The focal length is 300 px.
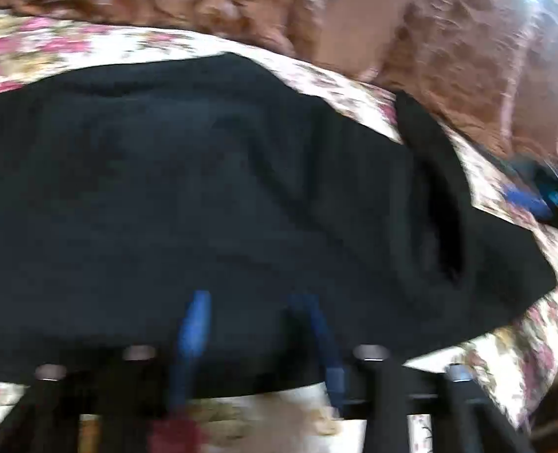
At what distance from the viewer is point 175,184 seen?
0.164 metres

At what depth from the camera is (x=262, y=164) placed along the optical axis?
0.196m

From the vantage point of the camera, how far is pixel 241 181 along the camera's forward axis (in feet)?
0.604

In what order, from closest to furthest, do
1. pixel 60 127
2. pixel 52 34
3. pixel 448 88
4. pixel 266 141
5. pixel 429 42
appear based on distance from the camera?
pixel 60 127 < pixel 266 141 < pixel 52 34 < pixel 429 42 < pixel 448 88

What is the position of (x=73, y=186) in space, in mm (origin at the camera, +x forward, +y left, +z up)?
(134, 110, 21)

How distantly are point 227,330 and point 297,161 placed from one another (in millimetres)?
127

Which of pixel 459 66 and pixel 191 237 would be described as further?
pixel 459 66

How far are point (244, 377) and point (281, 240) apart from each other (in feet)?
0.263

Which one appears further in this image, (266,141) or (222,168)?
(266,141)

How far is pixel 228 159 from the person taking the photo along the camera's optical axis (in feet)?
0.611

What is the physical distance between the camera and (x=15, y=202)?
113 millimetres

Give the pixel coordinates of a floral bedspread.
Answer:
(10, 41)

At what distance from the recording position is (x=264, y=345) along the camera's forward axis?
0.451 feet

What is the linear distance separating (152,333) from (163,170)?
0.092 metres

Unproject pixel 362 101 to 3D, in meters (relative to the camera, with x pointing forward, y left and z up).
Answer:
(0.432, -0.133, 0.193)

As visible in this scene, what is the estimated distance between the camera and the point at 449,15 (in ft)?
1.346

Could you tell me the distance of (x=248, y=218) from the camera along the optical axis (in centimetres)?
17.4

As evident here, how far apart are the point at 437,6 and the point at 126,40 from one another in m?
0.504
